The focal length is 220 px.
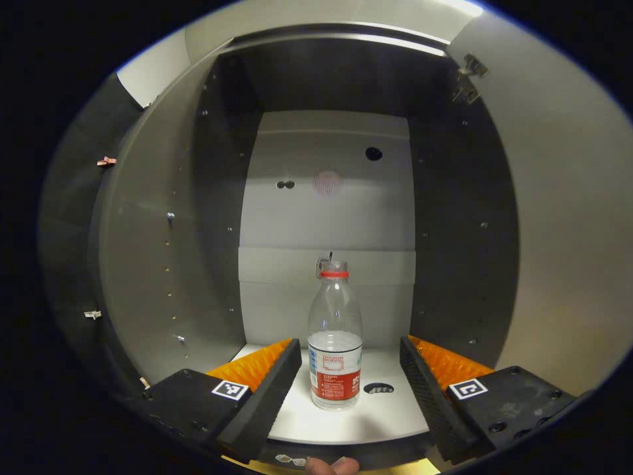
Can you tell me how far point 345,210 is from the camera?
0.40 m

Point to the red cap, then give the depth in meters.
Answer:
(334, 274), 0.212 meters

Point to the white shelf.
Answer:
(384, 413)

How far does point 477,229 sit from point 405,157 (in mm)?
289

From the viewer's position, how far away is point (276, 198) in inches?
15.98

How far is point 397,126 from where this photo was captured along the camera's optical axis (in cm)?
41.6

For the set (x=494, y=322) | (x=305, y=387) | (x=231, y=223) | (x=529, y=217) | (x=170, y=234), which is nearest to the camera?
(x=529, y=217)

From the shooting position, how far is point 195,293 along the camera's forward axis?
0.808 feet

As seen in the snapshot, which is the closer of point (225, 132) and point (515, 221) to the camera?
point (515, 221)

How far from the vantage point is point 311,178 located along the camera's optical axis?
1.337 ft

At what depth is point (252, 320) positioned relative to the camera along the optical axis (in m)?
0.39

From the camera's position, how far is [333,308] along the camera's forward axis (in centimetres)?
20.5

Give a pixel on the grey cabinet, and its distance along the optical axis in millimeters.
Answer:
(192, 218), 245 millimeters

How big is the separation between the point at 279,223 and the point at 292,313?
0.653ft

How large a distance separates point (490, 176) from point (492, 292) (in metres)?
0.14

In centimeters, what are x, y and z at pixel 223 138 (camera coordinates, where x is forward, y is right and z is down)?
(29.1, -16.0, -18.2)

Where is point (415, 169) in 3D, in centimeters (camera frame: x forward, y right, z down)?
(38.5, 20.1, -16.3)

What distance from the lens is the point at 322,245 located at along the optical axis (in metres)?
0.39

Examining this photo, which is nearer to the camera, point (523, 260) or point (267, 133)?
point (523, 260)

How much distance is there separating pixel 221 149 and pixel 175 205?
0.15 metres
